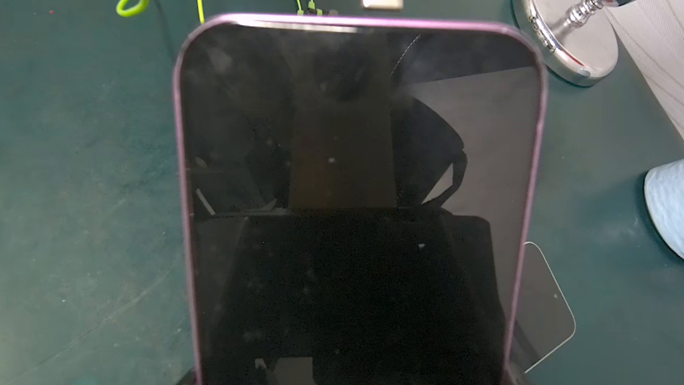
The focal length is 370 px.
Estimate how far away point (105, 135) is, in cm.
21.3
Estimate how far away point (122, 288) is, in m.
0.191
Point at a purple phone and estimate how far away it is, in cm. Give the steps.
Location: (297, 208)
Edges: (188, 265), (520, 265)
Apparent size = 520 − 188 = 332 px
Real size ≈ 8.1 cm
Depth = focal length × real size / apparent size = 370 × 8.1 / 332 = 9.0 cm
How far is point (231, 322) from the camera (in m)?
0.086
